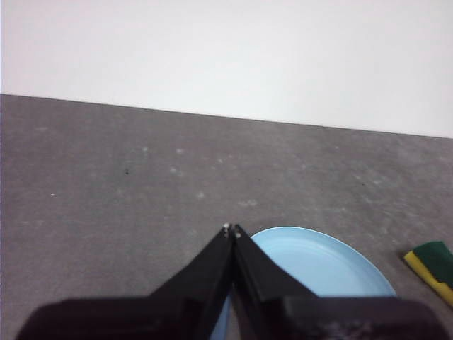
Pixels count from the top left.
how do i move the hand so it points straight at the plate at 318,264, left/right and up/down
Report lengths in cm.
right 11.6 cm, down 19.7 cm
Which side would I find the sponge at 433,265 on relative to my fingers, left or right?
right
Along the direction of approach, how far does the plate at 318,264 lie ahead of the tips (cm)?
approximately 24.5 cm
